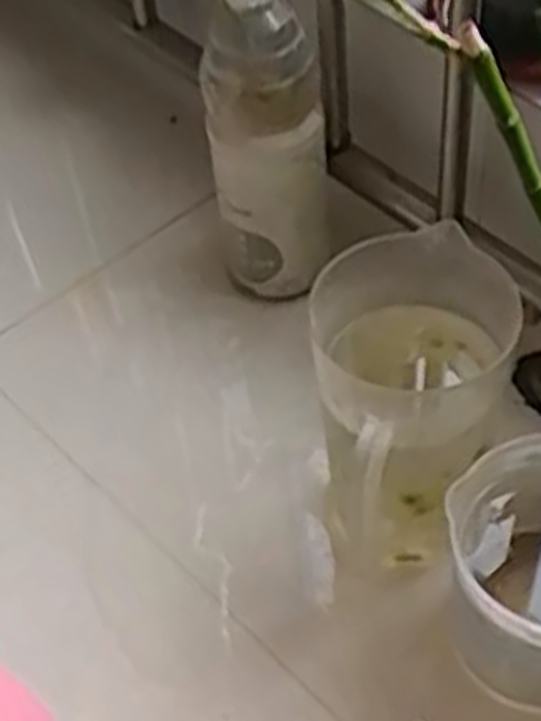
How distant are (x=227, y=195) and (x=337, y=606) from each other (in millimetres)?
347

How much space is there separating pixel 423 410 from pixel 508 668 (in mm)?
203

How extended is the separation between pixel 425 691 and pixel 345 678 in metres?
0.06

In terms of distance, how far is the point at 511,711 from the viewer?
0.73 meters

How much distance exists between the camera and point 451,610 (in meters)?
0.79

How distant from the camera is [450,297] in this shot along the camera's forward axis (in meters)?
0.77

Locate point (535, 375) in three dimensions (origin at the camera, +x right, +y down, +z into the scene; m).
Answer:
(0.219, 0.012, 0.916)

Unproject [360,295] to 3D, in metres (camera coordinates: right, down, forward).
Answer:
(0.060, -0.042, 0.745)

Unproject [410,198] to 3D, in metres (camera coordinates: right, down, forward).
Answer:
(0.123, -0.140, 0.994)

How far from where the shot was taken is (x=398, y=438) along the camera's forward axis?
0.68 m

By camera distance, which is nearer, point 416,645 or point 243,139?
point 416,645

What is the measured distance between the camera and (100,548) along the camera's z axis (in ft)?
2.75

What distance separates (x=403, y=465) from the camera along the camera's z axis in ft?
2.31

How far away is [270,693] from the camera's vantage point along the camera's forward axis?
2.530 ft

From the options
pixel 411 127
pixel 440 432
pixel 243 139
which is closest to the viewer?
pixel 440 432

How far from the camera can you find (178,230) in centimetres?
105.4

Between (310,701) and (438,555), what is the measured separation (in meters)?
0.14

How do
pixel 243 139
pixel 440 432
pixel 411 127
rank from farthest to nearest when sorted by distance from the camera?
1. pixel 411 127
2. pixel 243 139
3. pixel 440 432

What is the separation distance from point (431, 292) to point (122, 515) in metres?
0.30

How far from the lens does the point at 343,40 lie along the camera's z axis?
0.92m

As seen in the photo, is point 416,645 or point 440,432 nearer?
point 440,432

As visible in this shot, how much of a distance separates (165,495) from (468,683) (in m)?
0.29

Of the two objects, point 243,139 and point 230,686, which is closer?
point 230,686
